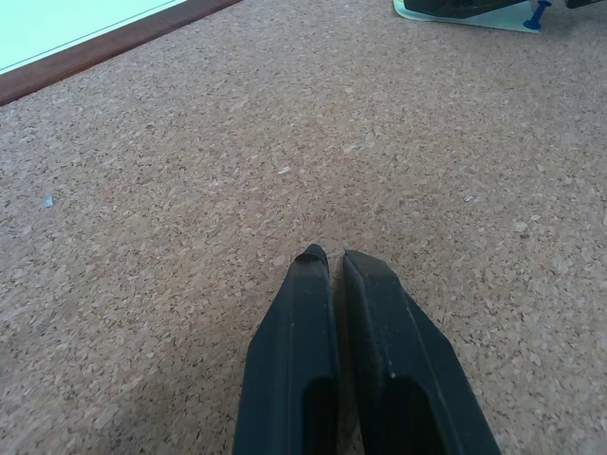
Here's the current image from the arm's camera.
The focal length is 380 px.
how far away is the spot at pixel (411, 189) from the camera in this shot 0.122 m
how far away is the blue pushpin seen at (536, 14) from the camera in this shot 0.183 m
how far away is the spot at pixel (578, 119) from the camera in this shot 0.145 m
